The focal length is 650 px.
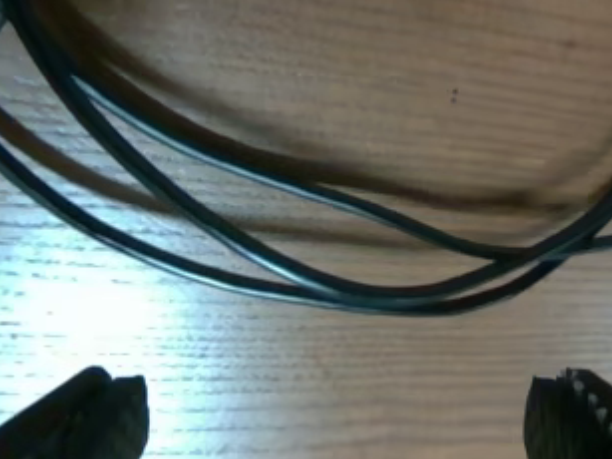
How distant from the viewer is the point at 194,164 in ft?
0.529

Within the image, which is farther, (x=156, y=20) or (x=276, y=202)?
(x=276, y=202)

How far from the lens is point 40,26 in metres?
0.129

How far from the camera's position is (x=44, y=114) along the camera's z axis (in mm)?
145

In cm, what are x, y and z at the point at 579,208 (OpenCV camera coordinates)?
(8.9, -0.7, 20.7)

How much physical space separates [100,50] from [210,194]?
44mm

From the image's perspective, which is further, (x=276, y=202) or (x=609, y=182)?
(x=609, y=182)

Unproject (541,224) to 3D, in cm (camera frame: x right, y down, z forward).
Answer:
(7.5, -0.2, 20.4)

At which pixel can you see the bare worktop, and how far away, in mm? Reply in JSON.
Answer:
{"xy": [333, 418], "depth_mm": 213}

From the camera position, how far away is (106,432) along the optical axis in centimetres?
9.8

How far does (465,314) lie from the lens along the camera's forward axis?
21.1cm

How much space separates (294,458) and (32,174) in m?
0.124

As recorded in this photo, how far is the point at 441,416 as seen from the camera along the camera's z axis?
0.749 ft

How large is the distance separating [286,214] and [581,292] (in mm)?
116

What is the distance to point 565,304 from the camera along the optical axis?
0.224 meters

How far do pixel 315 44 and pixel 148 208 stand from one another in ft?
0.190

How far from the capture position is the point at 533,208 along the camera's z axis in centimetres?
20.0

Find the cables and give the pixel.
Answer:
[391,294]
